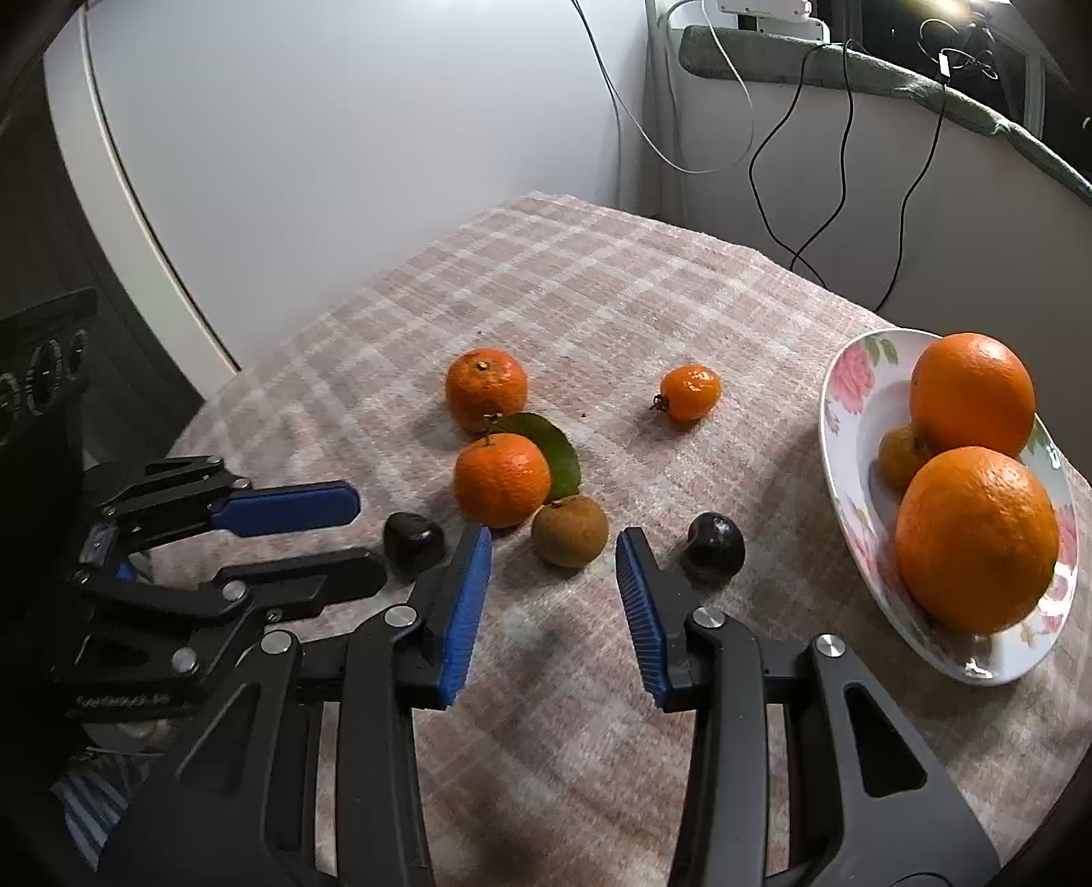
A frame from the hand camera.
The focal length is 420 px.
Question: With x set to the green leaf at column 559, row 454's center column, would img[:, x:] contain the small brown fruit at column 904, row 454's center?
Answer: yes

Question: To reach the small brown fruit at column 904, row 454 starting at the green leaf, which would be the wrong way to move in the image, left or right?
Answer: left

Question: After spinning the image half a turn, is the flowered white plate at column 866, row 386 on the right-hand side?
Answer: no

